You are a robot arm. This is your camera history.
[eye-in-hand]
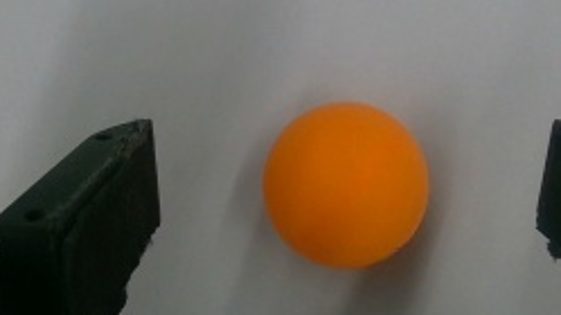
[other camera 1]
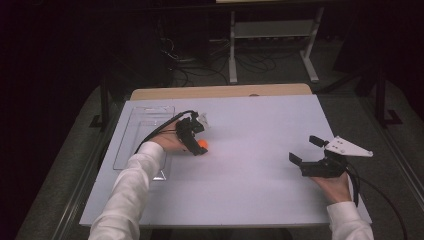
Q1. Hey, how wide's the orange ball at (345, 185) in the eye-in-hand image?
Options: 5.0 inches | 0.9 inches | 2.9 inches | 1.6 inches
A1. 1.6 inches

